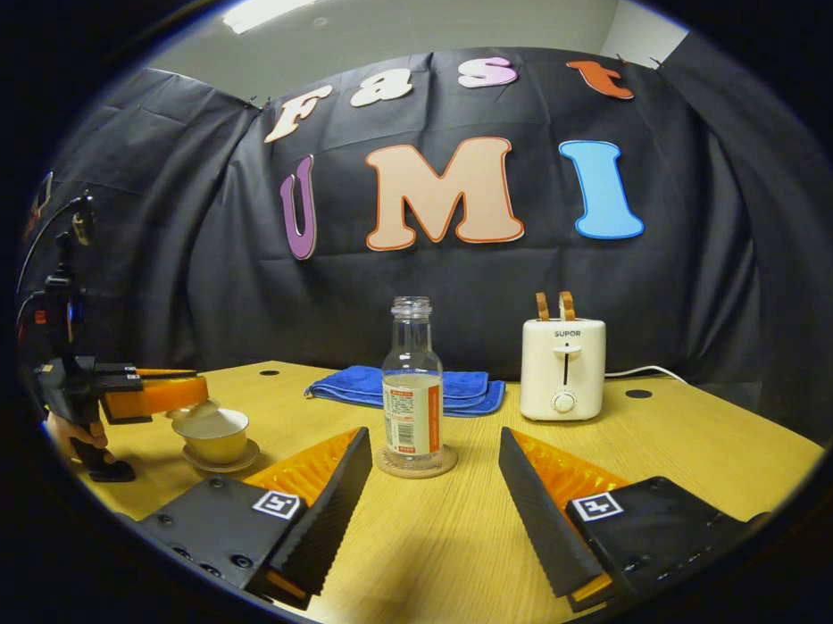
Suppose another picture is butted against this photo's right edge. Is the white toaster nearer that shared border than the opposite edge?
yes
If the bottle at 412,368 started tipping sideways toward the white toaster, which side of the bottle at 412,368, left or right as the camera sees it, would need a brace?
right
